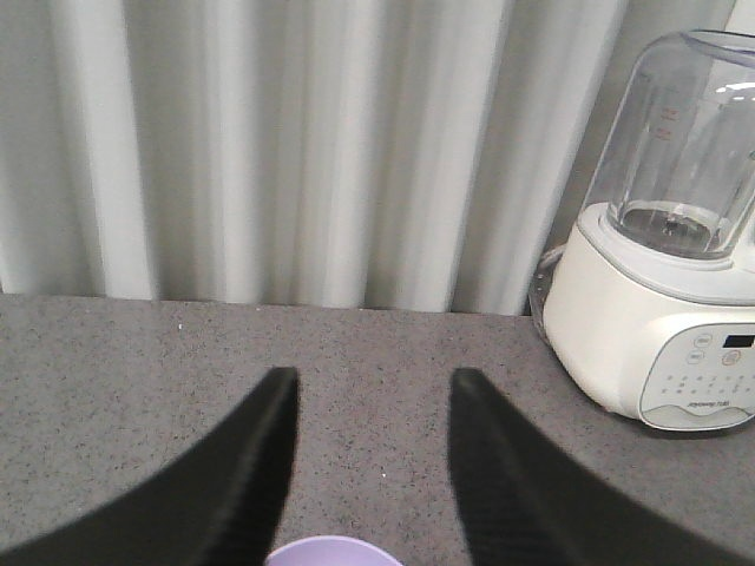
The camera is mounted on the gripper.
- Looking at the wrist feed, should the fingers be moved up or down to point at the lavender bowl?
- down
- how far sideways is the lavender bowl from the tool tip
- left: 0.034 m
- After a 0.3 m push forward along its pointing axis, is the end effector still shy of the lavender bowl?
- no
